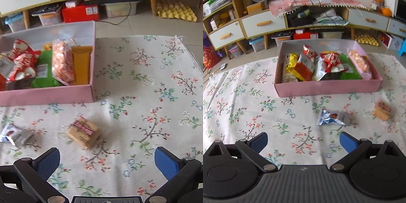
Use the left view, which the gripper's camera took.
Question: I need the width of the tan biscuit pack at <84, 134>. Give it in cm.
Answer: 4.3 centimeters

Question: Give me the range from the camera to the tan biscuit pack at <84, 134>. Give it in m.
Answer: 0.242 meters

